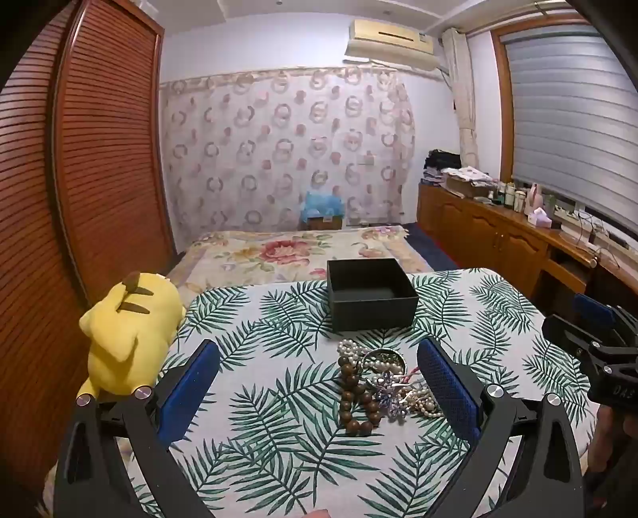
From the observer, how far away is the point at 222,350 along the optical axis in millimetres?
325

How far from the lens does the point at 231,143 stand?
1.824 metres

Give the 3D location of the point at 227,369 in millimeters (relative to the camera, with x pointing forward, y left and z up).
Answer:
(293, 121, -131)

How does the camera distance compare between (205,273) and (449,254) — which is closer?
(205,273)

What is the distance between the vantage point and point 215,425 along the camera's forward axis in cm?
21.8

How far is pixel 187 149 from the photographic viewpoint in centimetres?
176.1

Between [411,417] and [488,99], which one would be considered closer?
[411,417]

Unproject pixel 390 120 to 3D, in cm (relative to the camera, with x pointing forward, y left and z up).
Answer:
(187.4, -65.7, 138.9)

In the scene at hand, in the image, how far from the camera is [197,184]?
193.3 centimetres

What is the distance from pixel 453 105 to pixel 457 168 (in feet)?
2.531

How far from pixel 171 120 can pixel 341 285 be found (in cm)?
225.3

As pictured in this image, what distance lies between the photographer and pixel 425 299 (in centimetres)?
42.0

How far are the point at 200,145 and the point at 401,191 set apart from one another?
1916 mm

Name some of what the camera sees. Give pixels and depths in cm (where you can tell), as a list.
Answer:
- floral cover (287,251): 131.2 cm
- wooden wardrobe (100,159)
- yellow plush toy (128,335): 41.6 cm

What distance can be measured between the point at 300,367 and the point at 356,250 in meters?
1.059

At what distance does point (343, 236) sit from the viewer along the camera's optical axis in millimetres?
1485

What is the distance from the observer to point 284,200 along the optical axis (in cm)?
214.2

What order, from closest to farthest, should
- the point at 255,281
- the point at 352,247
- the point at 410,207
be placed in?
the point at 255,281 → the point at 352,247 → the point at 410,207
